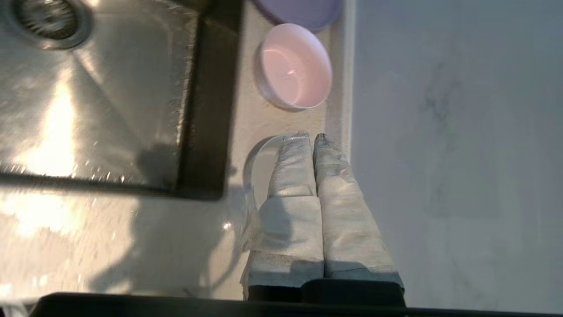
- Is distance camera to the small whitish bowl seen at (261, 171) smaller than 300 mm? Yes or no?
- No.
- From this vantage point, how far off is the pale pink dish seen at (296, 66)? No need to be exact. Reply in plain English.
- Roughly 444 mm from the viewpoint.
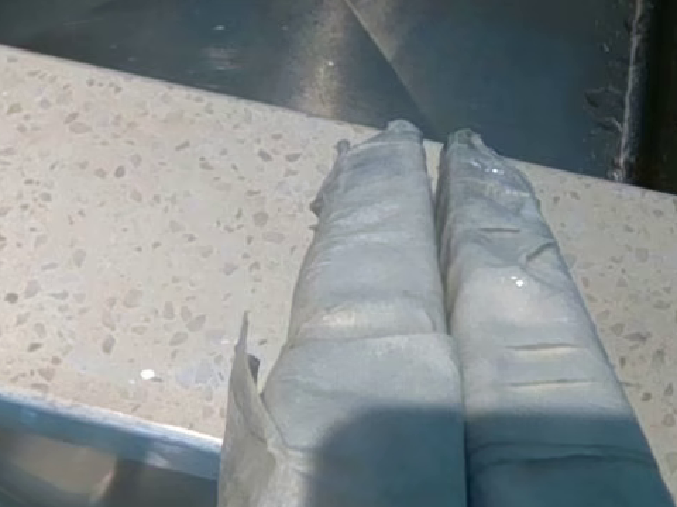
- Is distance camera to the point at (100, 293) smaller than 410 mm? Yes or no?
- Yes.
- From this vantage point, how far off is the point at (178, 328)? No need to be exact. Reply in plain English.
- Roughly 229 mm from the viewpoint.
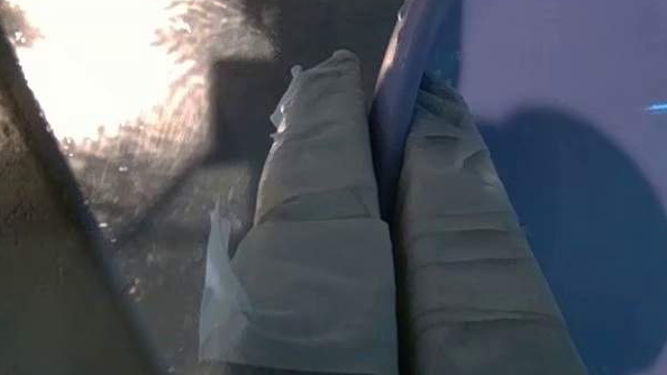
- Is distance camera to the point at (249, 88) smaller than 200 mm? Yes or no?
- No.
- From this vantage point, how far off is the point at (80, 130)? No need to be exact. Reply in plain English.
- Roughly 461 mm from the viewpoint.
